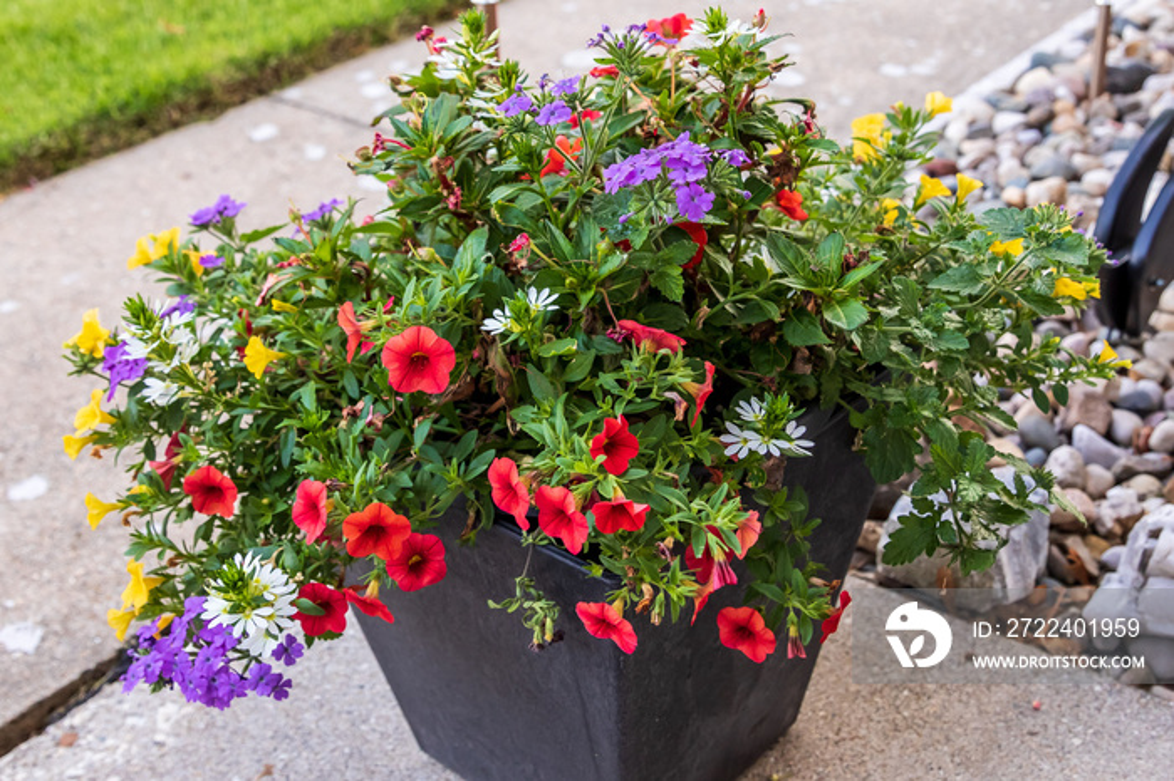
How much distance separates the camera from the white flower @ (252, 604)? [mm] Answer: 721 mm
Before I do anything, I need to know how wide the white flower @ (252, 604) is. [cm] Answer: 4 cm
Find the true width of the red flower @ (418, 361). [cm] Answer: 3 cm
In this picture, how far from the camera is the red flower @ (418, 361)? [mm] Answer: 709 mm
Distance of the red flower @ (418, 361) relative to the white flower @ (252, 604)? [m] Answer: 0.12 m
